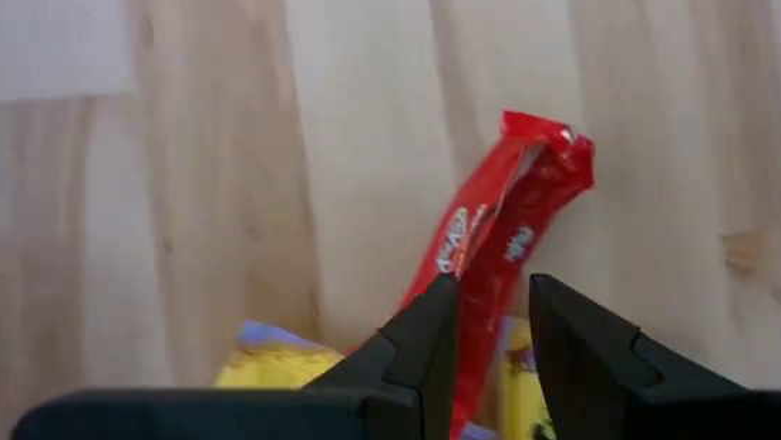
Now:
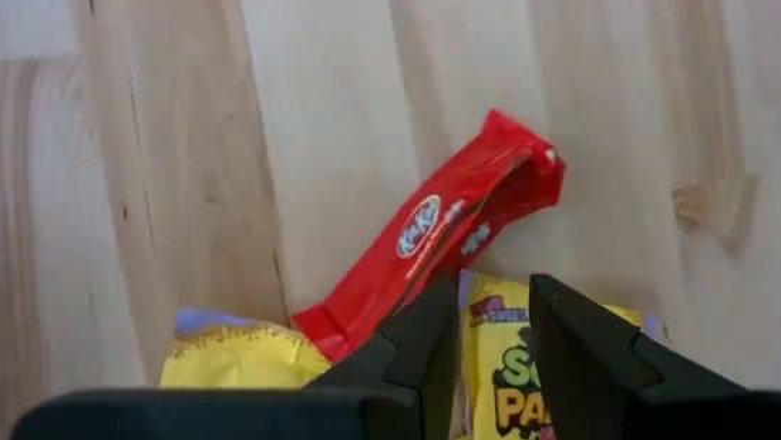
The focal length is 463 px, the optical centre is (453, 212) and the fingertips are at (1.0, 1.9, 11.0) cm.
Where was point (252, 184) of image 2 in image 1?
[292, 211]
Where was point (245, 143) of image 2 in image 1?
[287, 171]
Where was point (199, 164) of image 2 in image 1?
[241, 195]
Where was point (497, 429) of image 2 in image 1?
out of view
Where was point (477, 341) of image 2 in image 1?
[516, 391]
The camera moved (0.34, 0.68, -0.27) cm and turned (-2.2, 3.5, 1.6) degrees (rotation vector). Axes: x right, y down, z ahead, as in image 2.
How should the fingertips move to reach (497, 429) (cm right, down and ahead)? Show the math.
Match in image 1: out of view, so can't triangulate
Depth ~ 13.2 cm
Right of the camera = (x - centre x) * depth / focal length = (497 - 453) * 13.2 / 463 = 1.3 cm
Down from the camera = (y - centre y) * depth / focal length = (429 - 212) * 13.2 / 463 = 6.2 cm
From the fingertips = (right, down, depth) - fingertips = (1.3, 6.2, 13.2) - (1.0, 1.9, 11.0) = (0.3, 4.3, 2.2) cm
Between the fingers? no
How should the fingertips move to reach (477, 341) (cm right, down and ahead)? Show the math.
Match in image 1: (516, 391)
Lens distortion: small
Without the rotation = (516, 391) rotated by (2.2, -3.5, -1.6) degrees = (491, 368)
Disparity in y = 368 - 341 = 27 px
Pixels from centre = 368 - 212 = 156 px
Depth = (focal length * move down - pixels from centre * move ahead) / disparity = (463 * 0.68 - 156 * (-0.27)) / 27 = (314.84 - (-42.12)) / 27 = 356.96 / 27 = 13.2 cm
Right of the camera = (x - centre x) * depth / focal length = (477 - 453) * 13.2 / 463 = 0.7 cm
Down from the camera = (y - centre y) * depth / focal length = (341 - 212) * 13.2 / 463 = 3.7 cm
From the fingertips = (right, down, depth) - fingertips = (0.7, 3.7, 13.2) - (1.0, 1.9, 11.0) = (-0.3, 1.8, 2.2) cm
Between the fingers? no
